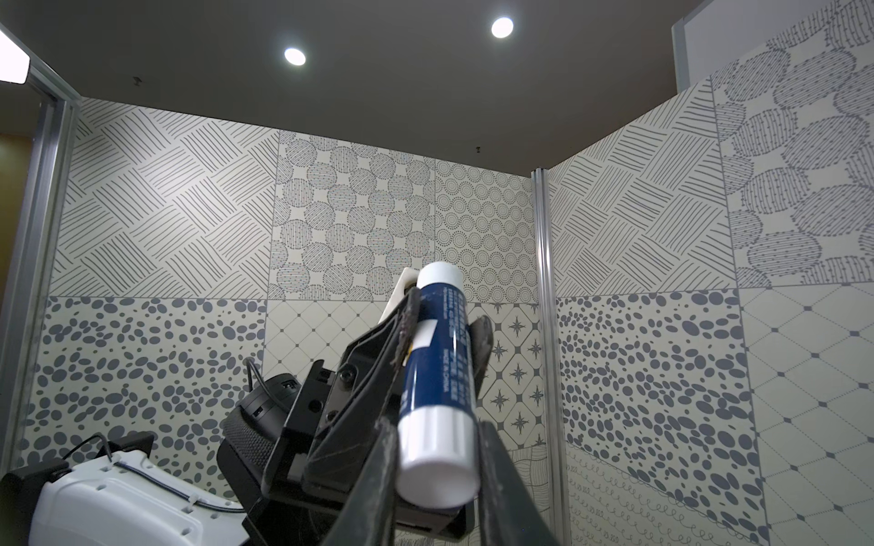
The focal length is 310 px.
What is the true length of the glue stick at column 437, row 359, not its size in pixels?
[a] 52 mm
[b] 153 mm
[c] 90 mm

c

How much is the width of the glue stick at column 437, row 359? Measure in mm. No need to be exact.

22 mm

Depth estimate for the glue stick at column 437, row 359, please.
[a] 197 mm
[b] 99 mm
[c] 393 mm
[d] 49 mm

b

